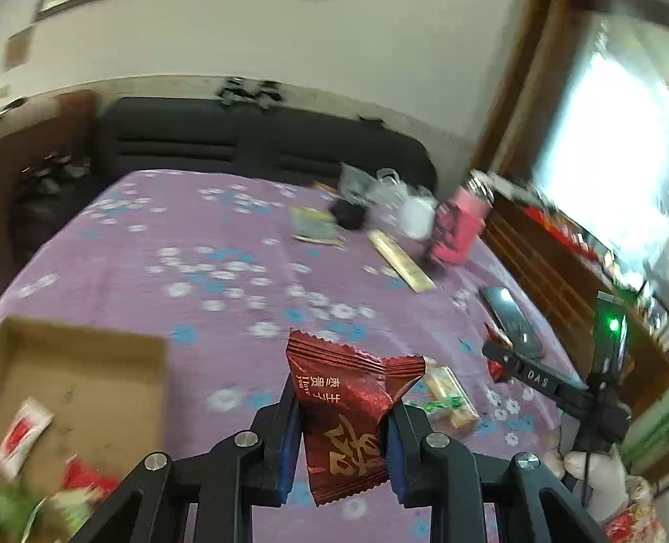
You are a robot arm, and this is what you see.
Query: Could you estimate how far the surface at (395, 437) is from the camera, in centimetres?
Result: 7.8
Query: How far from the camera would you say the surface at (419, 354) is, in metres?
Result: 0.347
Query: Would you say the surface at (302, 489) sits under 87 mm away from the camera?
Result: No
